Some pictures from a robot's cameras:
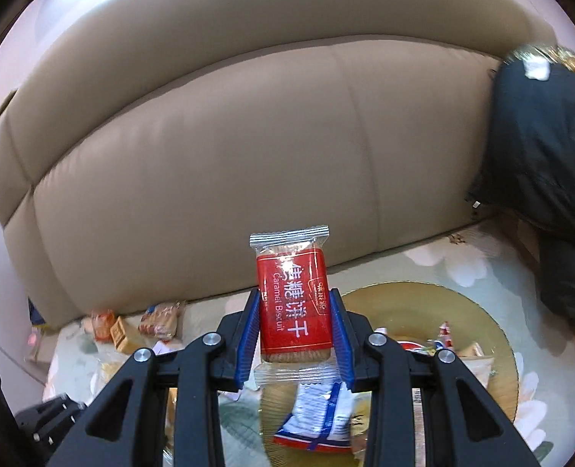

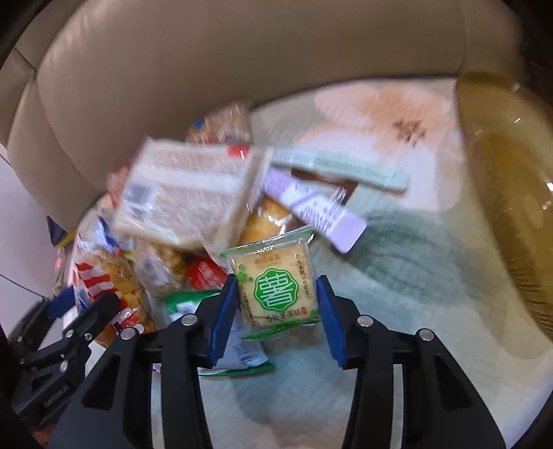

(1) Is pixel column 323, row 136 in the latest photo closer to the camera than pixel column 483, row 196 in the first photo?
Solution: Yes.
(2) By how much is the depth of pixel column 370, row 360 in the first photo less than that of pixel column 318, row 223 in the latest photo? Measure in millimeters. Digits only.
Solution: 56
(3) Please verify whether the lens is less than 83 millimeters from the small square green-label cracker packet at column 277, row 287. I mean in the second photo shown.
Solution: No.
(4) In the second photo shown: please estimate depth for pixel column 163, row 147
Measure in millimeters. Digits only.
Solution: 140
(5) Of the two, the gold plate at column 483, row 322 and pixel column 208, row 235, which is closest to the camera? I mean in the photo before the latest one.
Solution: gold plate at column 483, row 322
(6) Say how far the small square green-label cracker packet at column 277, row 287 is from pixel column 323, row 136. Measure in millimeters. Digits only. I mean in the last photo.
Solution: 138
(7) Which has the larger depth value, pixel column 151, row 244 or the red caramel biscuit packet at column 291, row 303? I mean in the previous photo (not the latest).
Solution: pixel column 151, row 244
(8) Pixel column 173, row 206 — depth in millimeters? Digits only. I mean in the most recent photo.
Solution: 132
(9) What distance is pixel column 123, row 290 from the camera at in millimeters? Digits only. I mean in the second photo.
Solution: 121
